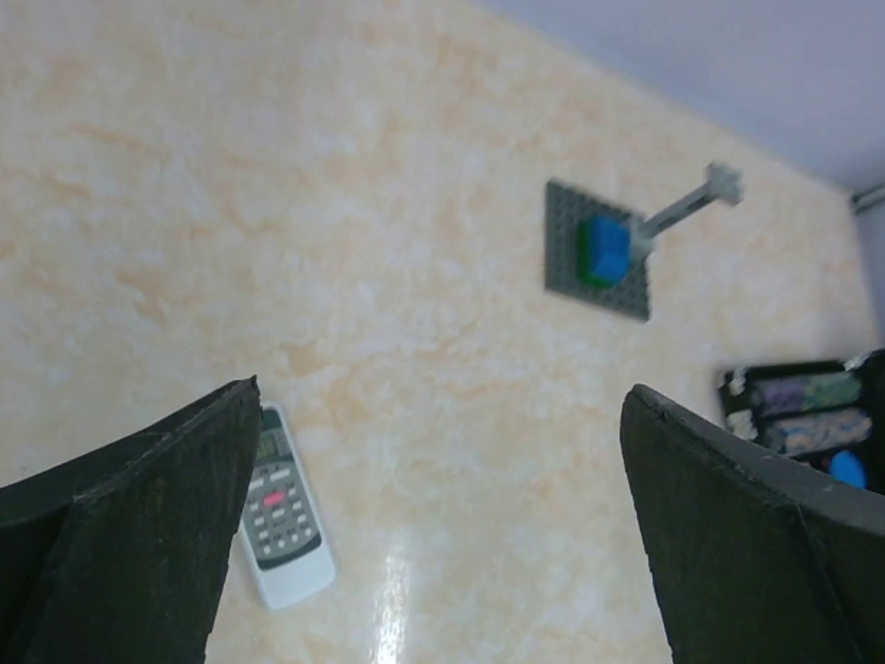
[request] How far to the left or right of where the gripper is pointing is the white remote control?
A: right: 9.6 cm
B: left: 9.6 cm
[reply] B: left: 9.6 cm
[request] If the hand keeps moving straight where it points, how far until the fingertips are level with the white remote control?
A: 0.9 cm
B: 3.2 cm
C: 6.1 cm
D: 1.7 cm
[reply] C: 6.1 cm
